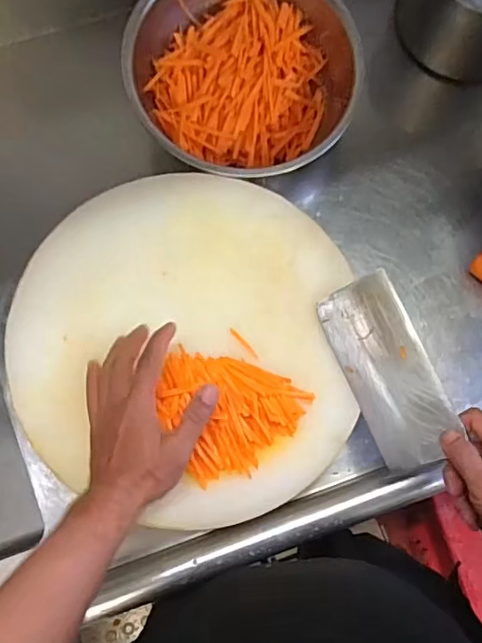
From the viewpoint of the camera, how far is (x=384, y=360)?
0.53 m

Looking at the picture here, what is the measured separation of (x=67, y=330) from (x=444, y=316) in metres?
0.42

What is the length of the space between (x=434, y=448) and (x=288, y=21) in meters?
0.50

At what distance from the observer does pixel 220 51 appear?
645mm

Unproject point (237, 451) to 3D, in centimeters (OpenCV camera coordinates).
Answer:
(-0.3, 12.8, 52.2)

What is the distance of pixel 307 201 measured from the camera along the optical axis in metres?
0.69

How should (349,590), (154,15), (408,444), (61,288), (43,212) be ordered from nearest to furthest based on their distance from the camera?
(349,590) < (408,444) < (61,288) < (154,15) < (43,212)

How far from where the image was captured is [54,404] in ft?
1.75

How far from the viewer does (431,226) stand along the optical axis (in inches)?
26.60

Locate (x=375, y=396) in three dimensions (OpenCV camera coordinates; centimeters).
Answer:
(13.5, 7.6, 53.4)

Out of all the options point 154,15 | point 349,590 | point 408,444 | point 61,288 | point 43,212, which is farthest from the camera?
point 43,212

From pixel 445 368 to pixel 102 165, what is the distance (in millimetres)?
504

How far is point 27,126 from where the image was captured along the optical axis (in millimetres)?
728

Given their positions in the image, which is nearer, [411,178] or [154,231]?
[154,231]

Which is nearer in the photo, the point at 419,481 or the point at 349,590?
the point at 349,590

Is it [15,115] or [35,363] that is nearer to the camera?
[35,363]

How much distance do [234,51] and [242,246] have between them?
220 millimetres

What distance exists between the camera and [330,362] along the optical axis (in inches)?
21.72

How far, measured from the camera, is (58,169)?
2.445ft

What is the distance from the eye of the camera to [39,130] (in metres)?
0.73

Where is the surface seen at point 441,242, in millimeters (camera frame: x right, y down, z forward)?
(244, -93, 668)

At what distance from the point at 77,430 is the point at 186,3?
1.574 feet

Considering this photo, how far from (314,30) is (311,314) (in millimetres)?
340
